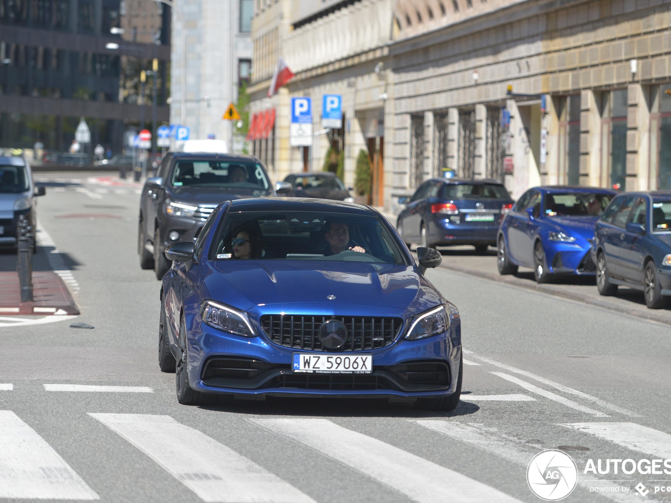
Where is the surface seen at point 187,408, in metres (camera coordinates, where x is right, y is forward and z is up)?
(-0.98, 8.12, -1.03)

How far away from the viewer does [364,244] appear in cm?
892

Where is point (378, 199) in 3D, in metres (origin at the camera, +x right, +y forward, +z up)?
(1.64, 47.03, 2.00)

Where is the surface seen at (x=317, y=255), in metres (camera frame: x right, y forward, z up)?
(-0.13, 8.77, -0.03)

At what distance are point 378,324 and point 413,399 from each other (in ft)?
2.11

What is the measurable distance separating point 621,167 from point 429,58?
13.4 metres

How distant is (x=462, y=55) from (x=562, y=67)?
7077 mm

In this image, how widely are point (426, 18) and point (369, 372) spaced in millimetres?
34438

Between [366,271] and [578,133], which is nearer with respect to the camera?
[366,271]

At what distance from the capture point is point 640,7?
1049 inches

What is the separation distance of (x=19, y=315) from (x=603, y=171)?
1857cm

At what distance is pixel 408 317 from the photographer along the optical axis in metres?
7.64

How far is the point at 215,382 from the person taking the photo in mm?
7706

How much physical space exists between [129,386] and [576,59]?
22.7 metres

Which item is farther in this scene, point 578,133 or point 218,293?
point 578,133

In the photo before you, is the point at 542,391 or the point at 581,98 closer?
the point at 542,391

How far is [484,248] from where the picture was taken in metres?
26.6

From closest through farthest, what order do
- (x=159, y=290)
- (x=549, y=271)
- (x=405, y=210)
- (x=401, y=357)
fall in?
(x=401, y=357)
(x=159, y=290)
(x=549, y=271)
(x=405, y=210)

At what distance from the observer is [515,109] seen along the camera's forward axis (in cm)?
3339

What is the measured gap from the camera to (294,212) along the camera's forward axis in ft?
29.8

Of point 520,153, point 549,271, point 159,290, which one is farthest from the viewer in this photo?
point 520,153

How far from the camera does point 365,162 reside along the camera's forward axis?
47.7 meters

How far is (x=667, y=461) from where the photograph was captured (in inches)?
265
